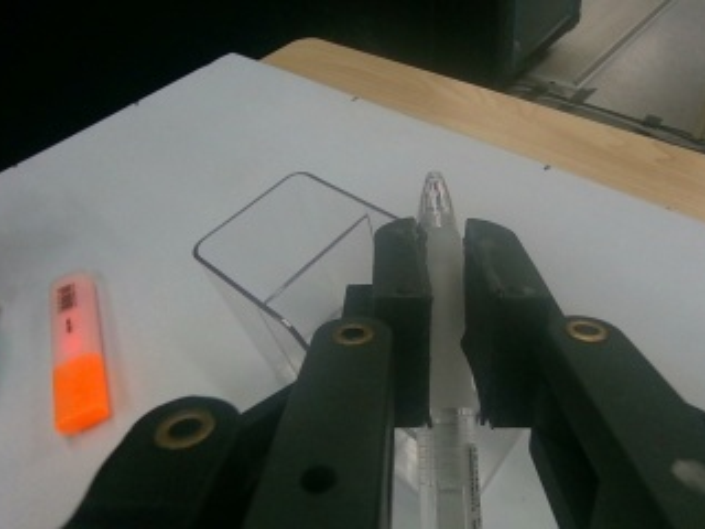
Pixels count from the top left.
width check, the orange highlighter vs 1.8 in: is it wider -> No.
